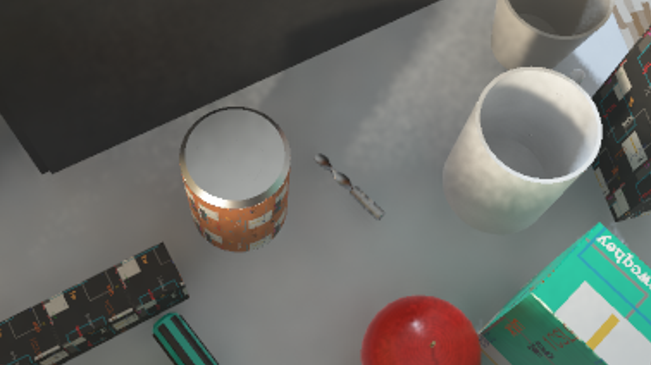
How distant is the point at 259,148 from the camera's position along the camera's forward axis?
0.550 meters

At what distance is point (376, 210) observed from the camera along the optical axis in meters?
0.647

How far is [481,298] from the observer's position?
2.090 ft

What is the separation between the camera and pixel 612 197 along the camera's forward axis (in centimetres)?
66.2

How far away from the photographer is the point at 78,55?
0.528 metres

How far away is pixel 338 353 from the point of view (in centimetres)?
61.5

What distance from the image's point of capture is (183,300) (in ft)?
2.025

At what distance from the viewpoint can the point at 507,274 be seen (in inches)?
25.41
